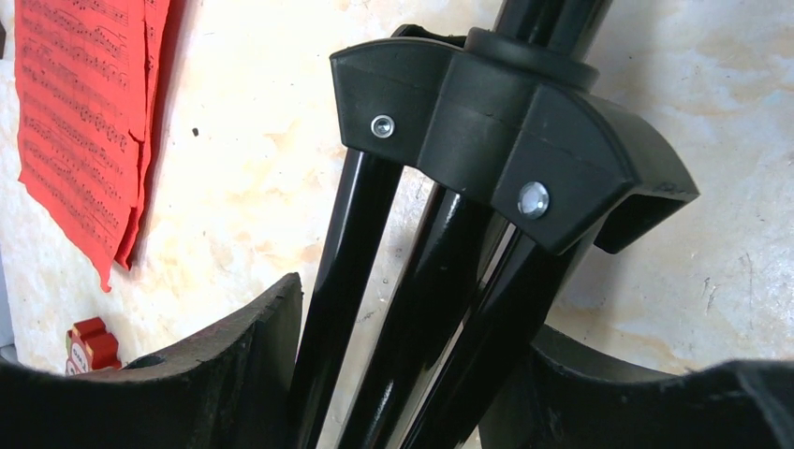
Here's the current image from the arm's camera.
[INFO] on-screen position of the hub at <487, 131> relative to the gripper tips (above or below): above
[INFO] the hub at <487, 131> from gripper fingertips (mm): 87
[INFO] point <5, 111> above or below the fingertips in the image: above
